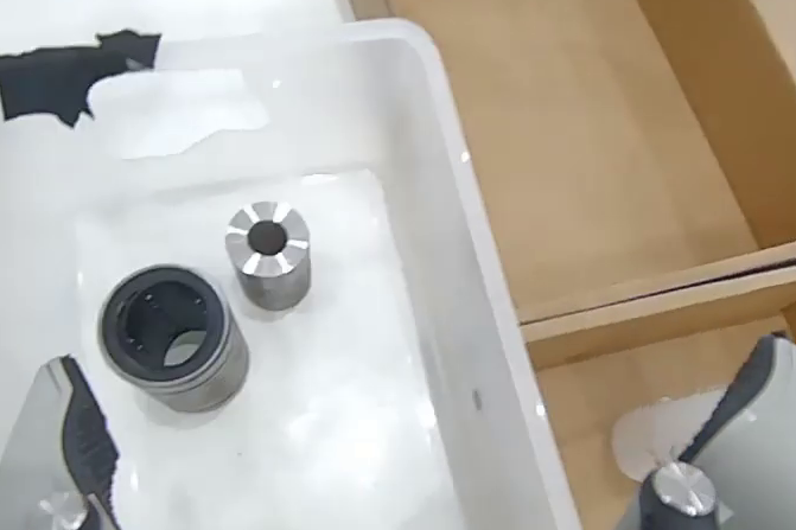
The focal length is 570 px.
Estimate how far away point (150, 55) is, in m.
0.23
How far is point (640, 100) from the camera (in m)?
0.36
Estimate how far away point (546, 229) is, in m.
0.33
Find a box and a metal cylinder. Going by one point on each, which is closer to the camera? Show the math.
Box: at (718, 128), depth ≈ 35.0 cm
Metal cylinder: at (265, 237), depth ≈ 26.4 cm
Comparison: 26.4 < 35.0
Closer to the camera: metal cylinder
